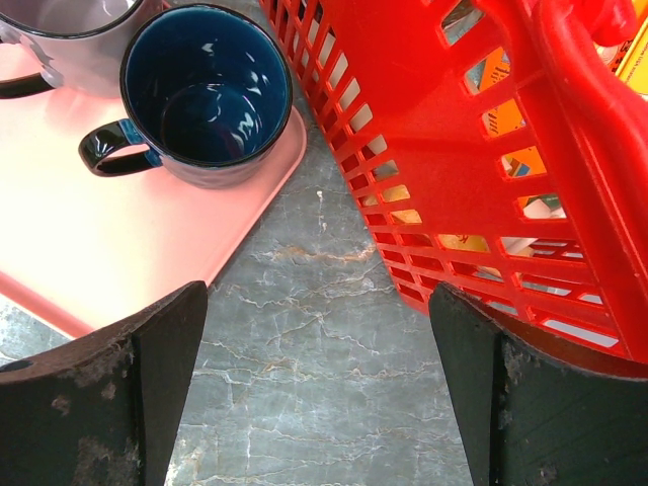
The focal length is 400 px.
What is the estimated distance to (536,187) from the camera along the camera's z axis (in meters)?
0.12

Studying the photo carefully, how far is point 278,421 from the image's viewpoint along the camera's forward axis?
297mm

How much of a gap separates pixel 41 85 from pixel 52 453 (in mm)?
253

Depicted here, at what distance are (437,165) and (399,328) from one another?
0.611 ft

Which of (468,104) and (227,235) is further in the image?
(227,235)

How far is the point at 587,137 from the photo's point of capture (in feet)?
0.28

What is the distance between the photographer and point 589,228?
98mm

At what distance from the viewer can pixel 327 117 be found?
279 mm

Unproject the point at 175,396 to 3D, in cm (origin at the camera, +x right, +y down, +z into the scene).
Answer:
(-4.5, 4.6, 12.0)

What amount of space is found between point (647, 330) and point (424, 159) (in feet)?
0.35

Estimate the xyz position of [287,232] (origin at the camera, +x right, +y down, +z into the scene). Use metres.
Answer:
(-0.027, -0.009, 0.306)

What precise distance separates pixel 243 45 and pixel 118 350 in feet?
0.66

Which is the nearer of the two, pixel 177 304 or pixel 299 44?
pixel 177 304

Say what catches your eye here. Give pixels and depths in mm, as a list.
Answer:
- grey marbled table (325,304): 311 mm

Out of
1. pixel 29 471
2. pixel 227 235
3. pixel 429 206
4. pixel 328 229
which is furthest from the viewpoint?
pixel 328 229

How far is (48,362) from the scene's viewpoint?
0.08 m

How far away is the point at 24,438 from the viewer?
61mm

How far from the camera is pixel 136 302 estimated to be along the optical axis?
0.892ft
